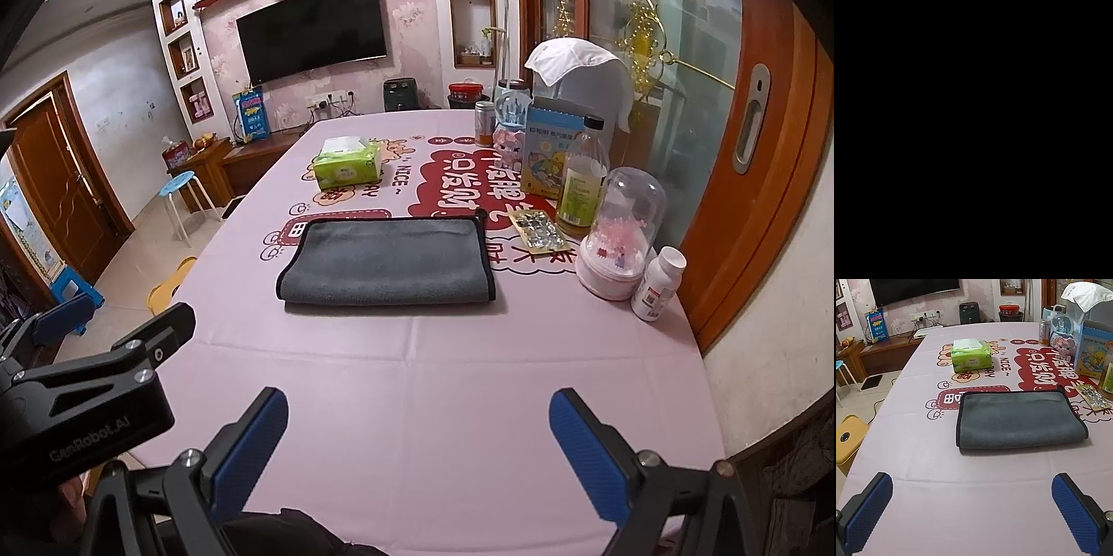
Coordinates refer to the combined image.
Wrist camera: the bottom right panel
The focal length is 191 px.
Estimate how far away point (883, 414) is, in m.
0.538
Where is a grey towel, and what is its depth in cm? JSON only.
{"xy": [1021, 419], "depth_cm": 44.3}
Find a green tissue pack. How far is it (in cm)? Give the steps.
Location: (970, 356)
Endpoints: (950, 357), (991, 352)
Apparent size = √((991 - 950)² + (357 - 352)²) = 41 px
Physical size ≈ 13.6 cm
Depth = focal length · physical size / apparent size = 191 · 13.6 / 41 = 63.4 cm
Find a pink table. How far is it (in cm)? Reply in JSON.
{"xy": [972, 489], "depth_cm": 34.9}
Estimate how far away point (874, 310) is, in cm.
199.9
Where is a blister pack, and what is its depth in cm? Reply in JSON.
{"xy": [1094, 396], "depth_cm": 48.0}
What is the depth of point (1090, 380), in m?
0.544
